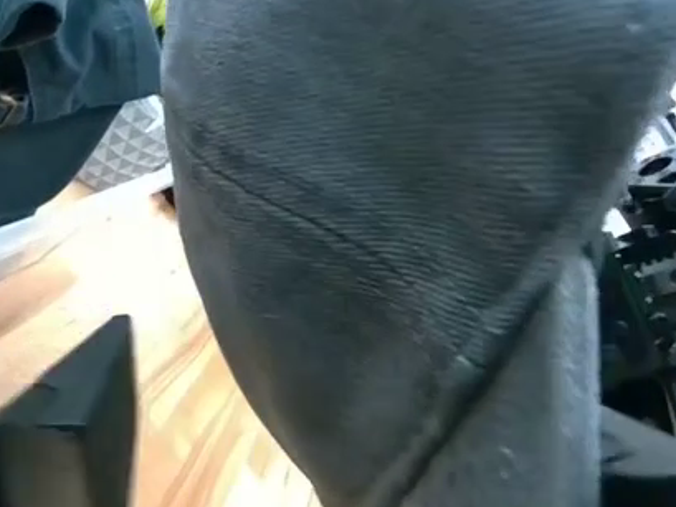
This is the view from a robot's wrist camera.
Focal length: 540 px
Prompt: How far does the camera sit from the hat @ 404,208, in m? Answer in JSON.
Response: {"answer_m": 0.081}

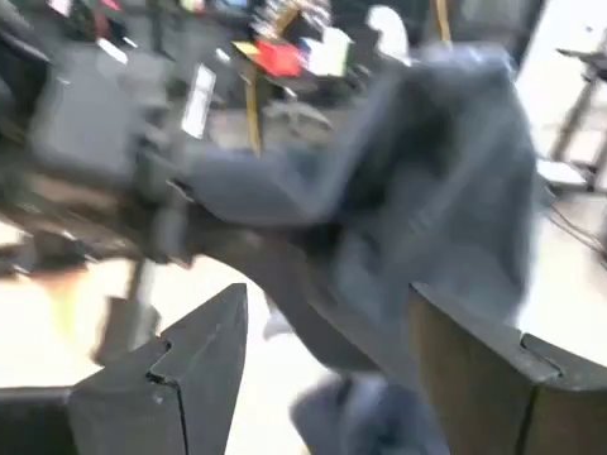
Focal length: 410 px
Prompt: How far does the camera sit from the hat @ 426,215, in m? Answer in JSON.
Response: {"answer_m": 0.198}

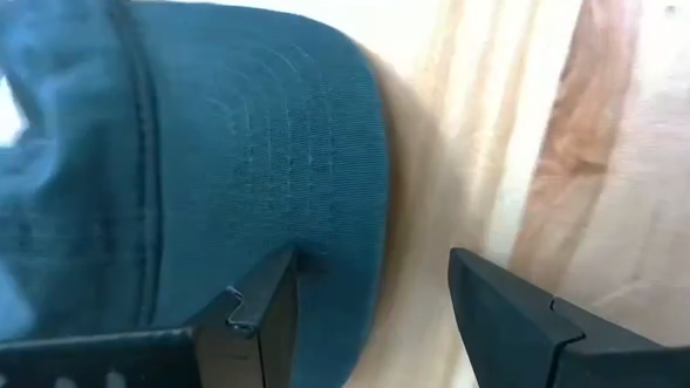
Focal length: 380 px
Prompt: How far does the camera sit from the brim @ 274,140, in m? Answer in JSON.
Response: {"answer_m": 0.130}

